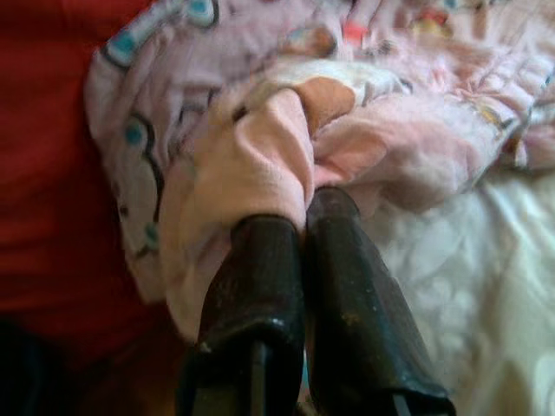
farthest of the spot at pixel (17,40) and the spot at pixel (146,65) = spot at pixel (146,65)
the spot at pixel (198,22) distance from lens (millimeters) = 451
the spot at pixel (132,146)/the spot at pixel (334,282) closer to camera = spot at pixel (334,282)
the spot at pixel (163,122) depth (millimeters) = 447
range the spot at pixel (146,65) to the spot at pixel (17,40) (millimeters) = 137
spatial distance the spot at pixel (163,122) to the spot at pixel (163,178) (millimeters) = 73
